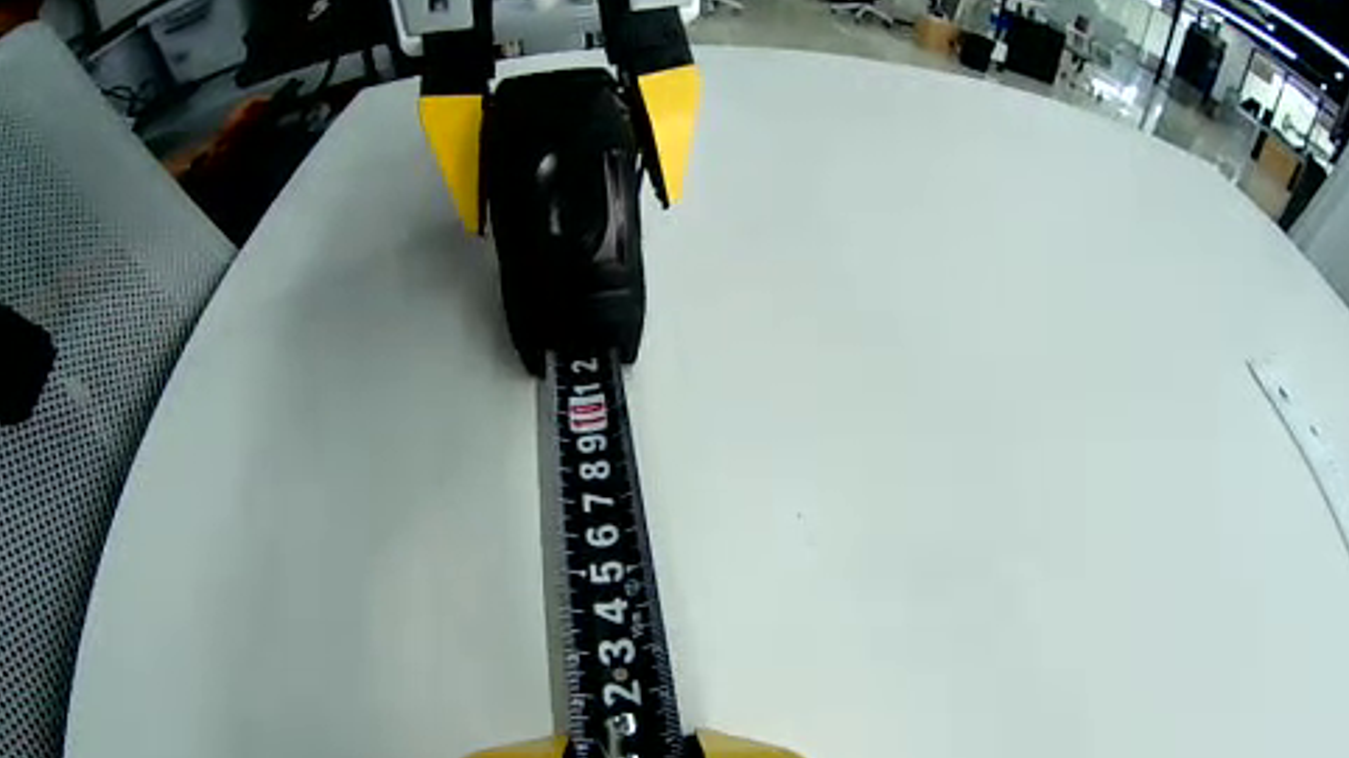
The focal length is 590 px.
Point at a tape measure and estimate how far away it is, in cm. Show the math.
Location: (608, 611)
Edges: (561, 580), (649, 566)
Apparent size = √((649 - 561)² + (580 - 566)²) = 89 px
True size ≈ 2.1 cm
Depth = focal length · true size / apparent size = 590 · 2.1 / 89 = 13.9 cm
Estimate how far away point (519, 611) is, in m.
0.148
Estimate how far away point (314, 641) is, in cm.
14.2
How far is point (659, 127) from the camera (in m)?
0.171
